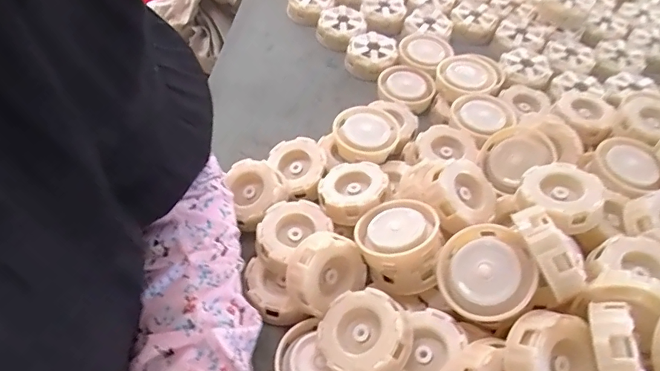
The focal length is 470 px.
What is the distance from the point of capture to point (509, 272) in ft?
0.986

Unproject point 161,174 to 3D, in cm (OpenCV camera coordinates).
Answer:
(-9.7, -0.6, 27.3)

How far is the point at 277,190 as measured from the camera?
1.310 feet

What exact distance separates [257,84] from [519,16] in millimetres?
343

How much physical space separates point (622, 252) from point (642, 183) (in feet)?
0.336

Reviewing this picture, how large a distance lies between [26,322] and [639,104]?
1.709ft

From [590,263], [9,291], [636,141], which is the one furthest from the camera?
[636,141]

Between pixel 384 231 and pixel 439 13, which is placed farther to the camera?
pixel 439 13

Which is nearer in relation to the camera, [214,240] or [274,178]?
[214,240]

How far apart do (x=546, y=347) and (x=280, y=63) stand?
1.378ft

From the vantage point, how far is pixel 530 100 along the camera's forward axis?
515 mm

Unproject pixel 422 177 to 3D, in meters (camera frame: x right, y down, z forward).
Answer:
(0.075, -0.006, 0.381)

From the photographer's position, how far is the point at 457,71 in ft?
1.664

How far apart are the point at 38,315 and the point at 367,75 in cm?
41.9

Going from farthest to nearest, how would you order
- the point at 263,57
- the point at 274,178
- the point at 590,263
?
the point at 263,57 → the point at 274,178 → the point at 590,263

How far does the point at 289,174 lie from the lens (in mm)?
432

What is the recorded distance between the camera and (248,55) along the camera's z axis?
57.7 centimetres

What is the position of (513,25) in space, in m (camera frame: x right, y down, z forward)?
(0.225, -0.197, 0.581)

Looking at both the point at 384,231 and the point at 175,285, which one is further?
the point at 384,231

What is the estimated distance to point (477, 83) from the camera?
1.588ft

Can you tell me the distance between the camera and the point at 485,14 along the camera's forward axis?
0.595 metres

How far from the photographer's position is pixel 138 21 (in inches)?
8.69

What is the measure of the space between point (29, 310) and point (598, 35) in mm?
692
